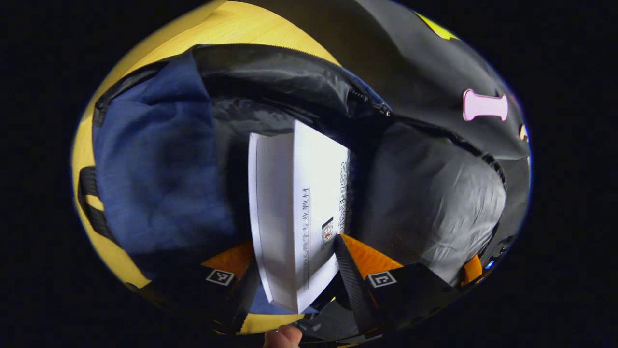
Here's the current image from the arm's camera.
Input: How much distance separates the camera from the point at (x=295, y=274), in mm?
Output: Its depth is about 69mm.
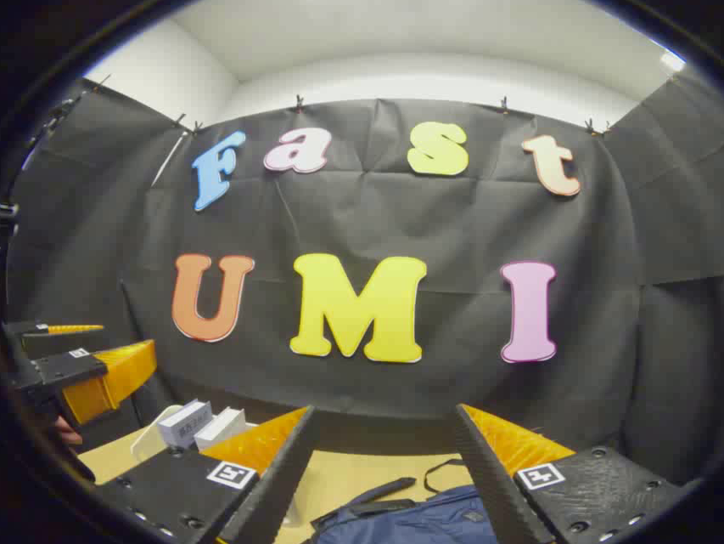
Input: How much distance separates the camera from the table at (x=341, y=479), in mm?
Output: Its depth is about 539mm.
